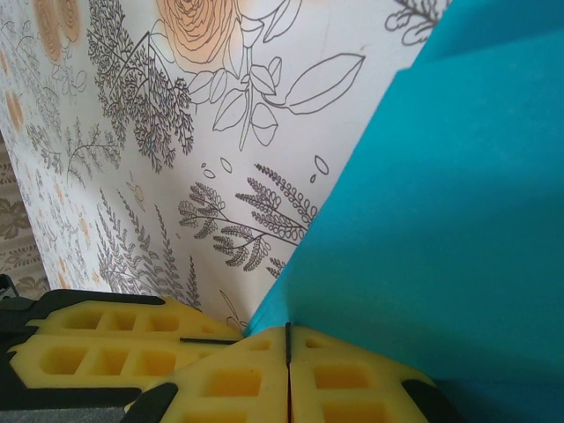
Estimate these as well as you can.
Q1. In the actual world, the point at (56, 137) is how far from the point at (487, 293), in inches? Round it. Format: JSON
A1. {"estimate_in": 11}

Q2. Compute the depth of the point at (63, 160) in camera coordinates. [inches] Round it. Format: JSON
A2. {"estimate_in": 9}

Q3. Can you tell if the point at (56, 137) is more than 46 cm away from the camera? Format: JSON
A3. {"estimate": false}

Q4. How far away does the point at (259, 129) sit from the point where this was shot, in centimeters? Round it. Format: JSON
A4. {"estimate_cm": 8}

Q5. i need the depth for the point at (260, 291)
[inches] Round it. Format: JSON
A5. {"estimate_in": 4}

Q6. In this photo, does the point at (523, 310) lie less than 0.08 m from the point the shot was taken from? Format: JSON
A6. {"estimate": true}

